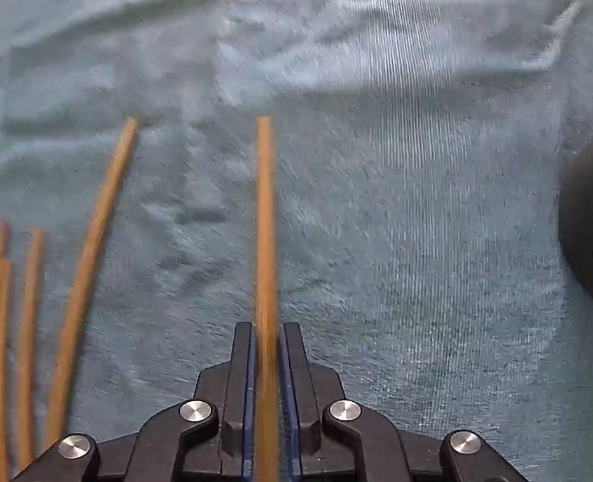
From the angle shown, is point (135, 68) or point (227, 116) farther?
point (135, 68)

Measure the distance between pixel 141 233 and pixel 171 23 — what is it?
0.424ft

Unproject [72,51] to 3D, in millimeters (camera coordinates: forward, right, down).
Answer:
(205, -146, -126)

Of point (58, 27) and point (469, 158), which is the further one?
point (58, 27)

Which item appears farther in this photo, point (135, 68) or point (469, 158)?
point (135, 68)

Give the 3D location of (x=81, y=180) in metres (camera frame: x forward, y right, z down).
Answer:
(0.172, -0.107, -0.030)

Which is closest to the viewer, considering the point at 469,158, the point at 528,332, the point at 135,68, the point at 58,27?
the point at 528,332

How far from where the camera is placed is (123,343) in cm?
14.6

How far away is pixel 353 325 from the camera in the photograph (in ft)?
0.45

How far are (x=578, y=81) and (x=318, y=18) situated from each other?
138mm

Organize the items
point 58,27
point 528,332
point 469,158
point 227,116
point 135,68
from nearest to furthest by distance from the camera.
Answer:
point 528,332
point 469,158
point 227,116
point 135,68
point 58,27

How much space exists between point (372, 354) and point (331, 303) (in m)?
0.02

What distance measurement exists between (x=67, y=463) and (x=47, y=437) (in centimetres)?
12.1

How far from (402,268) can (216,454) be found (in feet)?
0.31

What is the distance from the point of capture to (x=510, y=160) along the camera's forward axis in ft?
0.47

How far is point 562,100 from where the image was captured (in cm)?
14.4

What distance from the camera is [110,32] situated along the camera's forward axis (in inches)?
7.98

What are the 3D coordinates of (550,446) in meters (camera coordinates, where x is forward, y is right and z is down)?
(0.109, 0.098, 0.077)

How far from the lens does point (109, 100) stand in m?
0.18

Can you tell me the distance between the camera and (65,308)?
155 mm

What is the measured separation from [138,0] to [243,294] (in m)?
0.21

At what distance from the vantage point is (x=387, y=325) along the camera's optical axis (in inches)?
5.27

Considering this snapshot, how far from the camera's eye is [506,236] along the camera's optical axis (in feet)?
0.44
